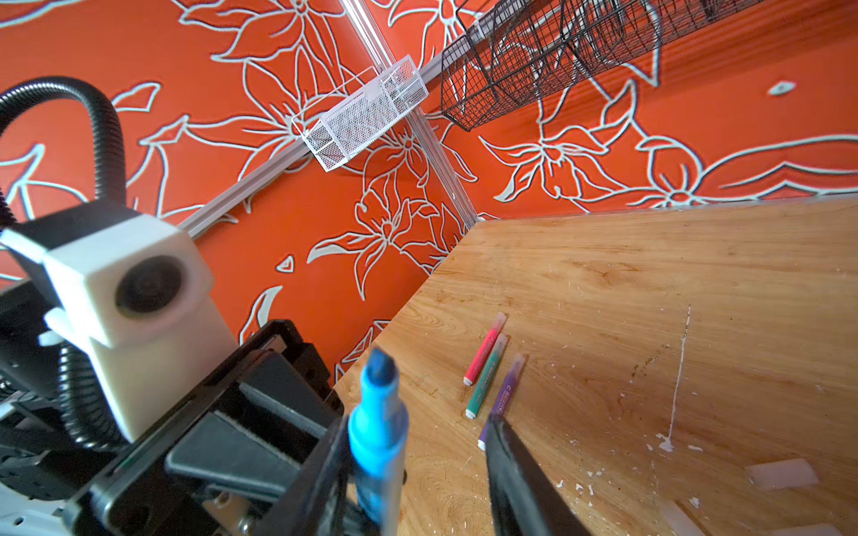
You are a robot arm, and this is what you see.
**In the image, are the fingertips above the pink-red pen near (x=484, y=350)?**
no

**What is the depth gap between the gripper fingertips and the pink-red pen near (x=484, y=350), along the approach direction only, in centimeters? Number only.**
31.4

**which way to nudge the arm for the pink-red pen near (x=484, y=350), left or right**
right

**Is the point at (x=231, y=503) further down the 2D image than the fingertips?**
yes

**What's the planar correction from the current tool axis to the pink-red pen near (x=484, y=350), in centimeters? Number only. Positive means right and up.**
(11.1, -26.0)

